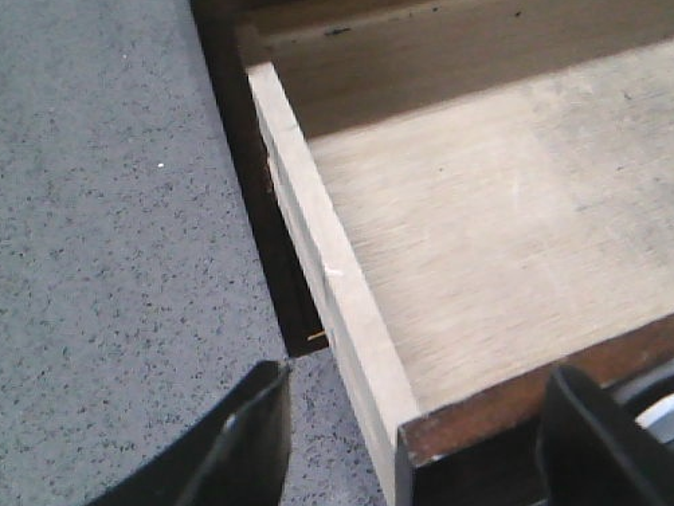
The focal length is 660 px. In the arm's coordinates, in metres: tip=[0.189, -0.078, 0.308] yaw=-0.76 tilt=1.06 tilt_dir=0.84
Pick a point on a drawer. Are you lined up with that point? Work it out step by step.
Drawer: at (564, 152)
Where the gripper would land if lowered straight down: (419, 452)
Gap right in the image ≈ 0.058 m
Gap up in the image ≈ 0.153 m
Image right, in the arm's axes = (cos(yaw), sin(yaw)) = (cos(-0.76), sin(-0.76)) = (0.725, -0.689)
Image up, in the arm's axes = (-sin(yaw), cos(yaw)) = (0.689, 0.725)
Move = gap right * image right + gap up * image up = 0.058 * (0.725, -0.689) + 0.153 * (0.689, 0.725) = (0.147, 0.071) m
Target = tip + move = (0.189, -0.078) + (0.147, 0.071) = (0.336, -0.007) m
Length of the move = sqrt(0.147^2 + 0.071^2) = 0.163 m
Lined up (within 0.02 m)? 0.163 >= 0.02, so no
